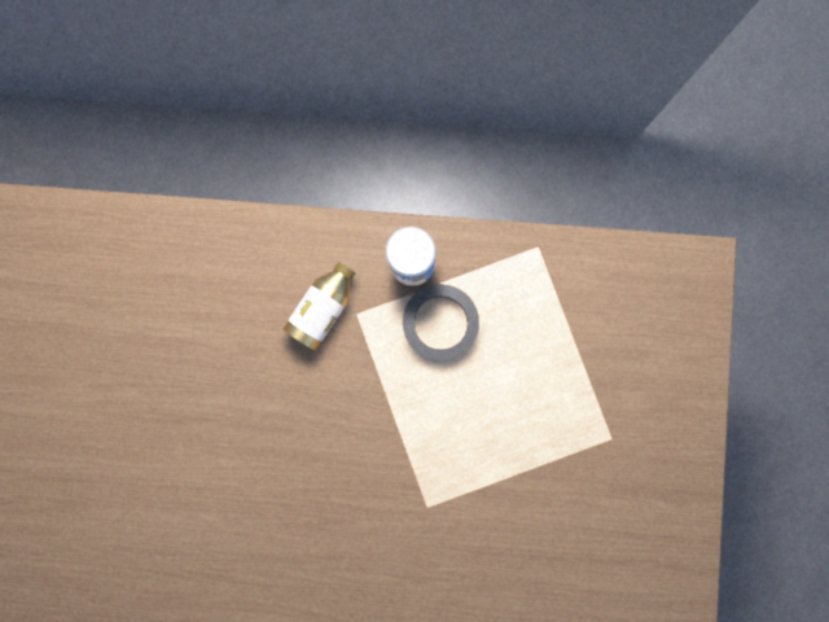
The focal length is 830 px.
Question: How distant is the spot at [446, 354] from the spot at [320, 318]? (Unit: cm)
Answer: 19

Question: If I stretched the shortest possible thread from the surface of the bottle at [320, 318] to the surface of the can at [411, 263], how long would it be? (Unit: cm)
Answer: 5

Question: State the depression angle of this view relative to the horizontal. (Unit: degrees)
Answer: 86

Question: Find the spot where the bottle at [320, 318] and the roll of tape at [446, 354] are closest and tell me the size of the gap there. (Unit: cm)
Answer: 8

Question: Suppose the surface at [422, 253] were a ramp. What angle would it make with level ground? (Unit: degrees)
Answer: 0

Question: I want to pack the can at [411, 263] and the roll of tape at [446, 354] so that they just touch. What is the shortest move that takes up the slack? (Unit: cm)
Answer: 1

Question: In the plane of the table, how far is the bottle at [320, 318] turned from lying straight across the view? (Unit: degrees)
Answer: 57

